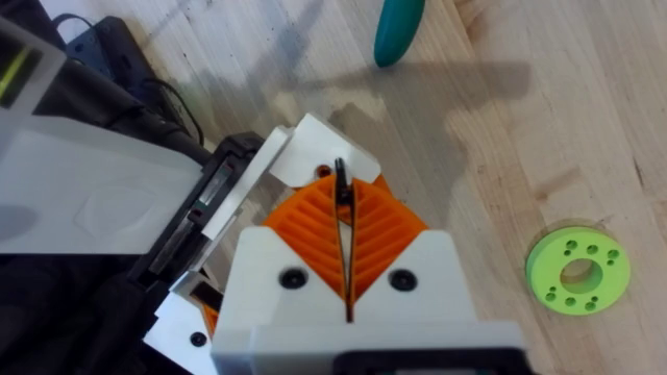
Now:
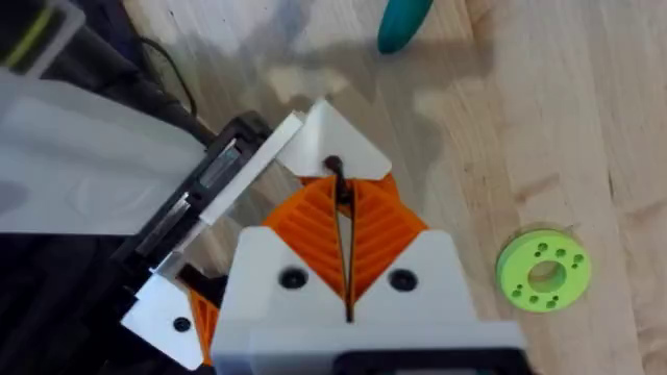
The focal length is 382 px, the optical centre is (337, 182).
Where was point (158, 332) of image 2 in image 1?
[177, 348]
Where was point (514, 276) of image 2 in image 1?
[545, 278]
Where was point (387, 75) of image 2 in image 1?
[388, 87]
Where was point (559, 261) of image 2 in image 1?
[592, 259]
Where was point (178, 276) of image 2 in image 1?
[192, 293]
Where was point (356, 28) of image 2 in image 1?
[354, 46]
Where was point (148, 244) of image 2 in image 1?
[159, 262]
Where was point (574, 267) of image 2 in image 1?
[610, 263]
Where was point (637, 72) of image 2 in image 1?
[648, 53]
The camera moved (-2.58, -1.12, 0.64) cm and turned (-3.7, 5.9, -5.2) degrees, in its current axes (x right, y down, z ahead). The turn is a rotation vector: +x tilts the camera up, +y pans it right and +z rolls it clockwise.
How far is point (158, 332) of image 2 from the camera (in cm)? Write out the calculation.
In image 1: (177, 348)
Lens distortion: small
Corrected for the turn = (177, 348) rotated by (3.7, -5.9, 5.2) degrees = (119, 310)
Shift in x = 119 - 158 = -39 px
Pixels from centre = 119 - 337 = -218 px
Depth = (focal length * move right - pixels from centre * move ahead) / shift = (382 * (-2.58) - (-218) * 0.64) / (-39) = (-985.56 - (-139.52)) / (-39) = -846.04 / (-39) = 21.7 cm
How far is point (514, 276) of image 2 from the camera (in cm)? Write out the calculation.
In image 1: (545, 278)
Lens distortion: small
Corrected for the turn = (545, 278) rotated by (3.7, -5.9, 5.2) degrees = (486, 264)
Shift in x = 486 - 514 = -28 px
Pixels from centre = 486 - 337 = 149 px
Depth = (focal length * move right - pixels from centre * move ahead) / shift = (382 * (-2.58) - 149 * 0.64) / (-28) = (-985.56 - 95.36) / (-28) = -1080.92 / (-28) = 38.6 cm
